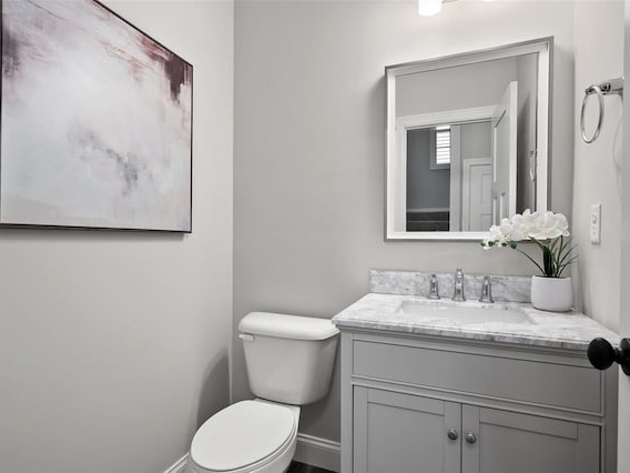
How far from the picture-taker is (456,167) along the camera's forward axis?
1.62 meters

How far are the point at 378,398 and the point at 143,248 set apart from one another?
1.01m

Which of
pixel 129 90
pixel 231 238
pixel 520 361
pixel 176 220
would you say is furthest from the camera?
pixel 231 238

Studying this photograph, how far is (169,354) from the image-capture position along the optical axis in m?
1.55

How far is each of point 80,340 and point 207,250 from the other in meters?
0.73

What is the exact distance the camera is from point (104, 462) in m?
1.27

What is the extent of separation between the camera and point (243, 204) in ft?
6.51

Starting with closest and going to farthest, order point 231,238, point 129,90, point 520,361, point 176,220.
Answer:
point 520,361 → point 129,90 → point 176,220 → point 231,238

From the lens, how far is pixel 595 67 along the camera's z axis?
125 centimetres

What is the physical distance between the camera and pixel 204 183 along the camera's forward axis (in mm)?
1775

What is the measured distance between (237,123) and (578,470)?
1.93 m

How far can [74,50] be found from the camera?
1114 millimetres

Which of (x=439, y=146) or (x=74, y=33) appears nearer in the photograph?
(x=74, y=33)

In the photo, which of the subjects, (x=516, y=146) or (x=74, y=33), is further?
(x=516, y=146)

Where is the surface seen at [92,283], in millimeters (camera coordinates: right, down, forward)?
(-739, 156, 1210)

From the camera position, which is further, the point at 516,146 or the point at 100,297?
the point at 516,146

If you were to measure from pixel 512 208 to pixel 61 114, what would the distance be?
1.64 m

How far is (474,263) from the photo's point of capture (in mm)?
1583

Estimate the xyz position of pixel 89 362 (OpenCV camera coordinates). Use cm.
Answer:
(-75, 42, 121)

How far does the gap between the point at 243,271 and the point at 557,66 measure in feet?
5.45

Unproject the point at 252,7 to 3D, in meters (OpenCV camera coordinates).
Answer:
(-0.33, -1.21, 1.95)

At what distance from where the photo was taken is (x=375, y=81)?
68.0 inches

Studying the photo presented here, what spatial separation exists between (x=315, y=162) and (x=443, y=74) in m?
0.68
